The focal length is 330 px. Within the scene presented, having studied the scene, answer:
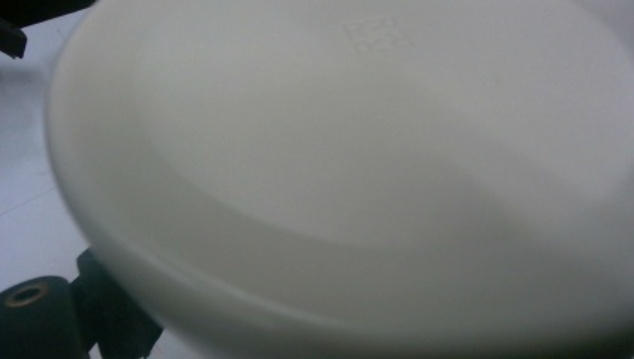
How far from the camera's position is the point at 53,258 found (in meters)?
0.179

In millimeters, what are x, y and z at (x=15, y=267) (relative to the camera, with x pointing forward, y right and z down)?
(177, -165, 48)

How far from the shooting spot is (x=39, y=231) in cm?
19.0

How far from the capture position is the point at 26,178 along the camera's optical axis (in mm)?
215

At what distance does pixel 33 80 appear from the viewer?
28.3cm

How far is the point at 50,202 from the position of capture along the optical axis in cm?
20.2

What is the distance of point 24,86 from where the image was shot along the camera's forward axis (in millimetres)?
280

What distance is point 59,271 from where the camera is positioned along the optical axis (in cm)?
17.4

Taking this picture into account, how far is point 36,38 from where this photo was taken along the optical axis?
0.322 m

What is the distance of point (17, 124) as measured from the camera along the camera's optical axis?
0.819 ft
